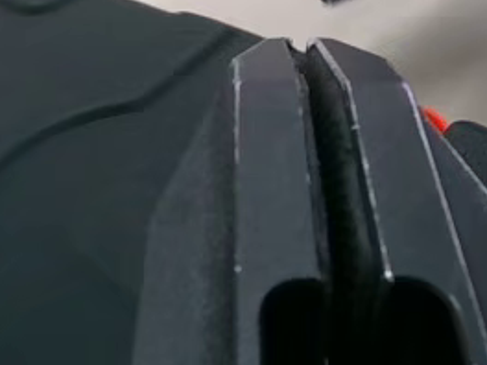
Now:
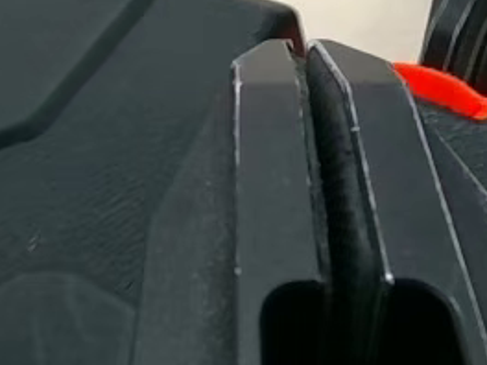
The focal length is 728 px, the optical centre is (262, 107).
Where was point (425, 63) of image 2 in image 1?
hidden
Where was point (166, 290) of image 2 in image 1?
on the gripper
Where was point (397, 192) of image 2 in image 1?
on the gripper
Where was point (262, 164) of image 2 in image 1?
on the gripper
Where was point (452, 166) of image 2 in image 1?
on the gripper
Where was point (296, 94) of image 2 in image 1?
on the gripper
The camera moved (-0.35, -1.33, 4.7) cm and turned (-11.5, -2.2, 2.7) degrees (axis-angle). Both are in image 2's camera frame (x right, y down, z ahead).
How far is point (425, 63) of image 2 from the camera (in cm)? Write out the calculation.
Same point in image 1: hidden, so can't triangulate
Depth by eye: about 16.5 cm
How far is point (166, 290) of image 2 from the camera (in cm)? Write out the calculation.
Same point in image 1: it moves with the camera, so can't triangulate
Depth by eye: about 5.9 cm
